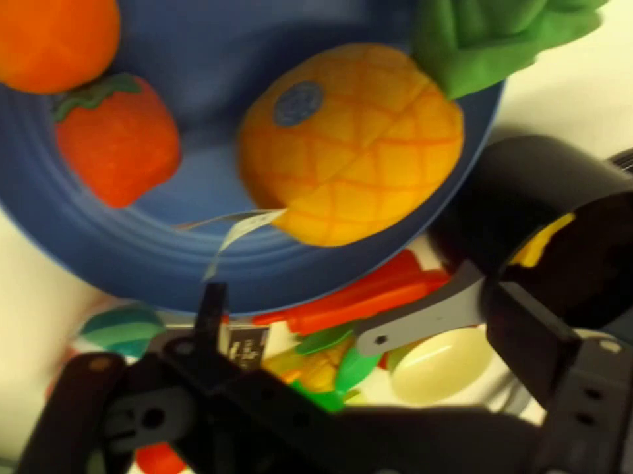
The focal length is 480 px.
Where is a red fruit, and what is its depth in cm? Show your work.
Position in the image: (119, 142)
Edge pixels: (85, 88), (151, 189)
Apparent size = √((151 − 85)² + (189 − 88)²) = 121 px
True size ≈ 5.0 cm
Depth = focal length × true size / apparent size = 480 × 5.0 / 121 = 19.8 cm
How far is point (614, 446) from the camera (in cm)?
7.8
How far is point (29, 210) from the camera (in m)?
0.226
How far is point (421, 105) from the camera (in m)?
0.187
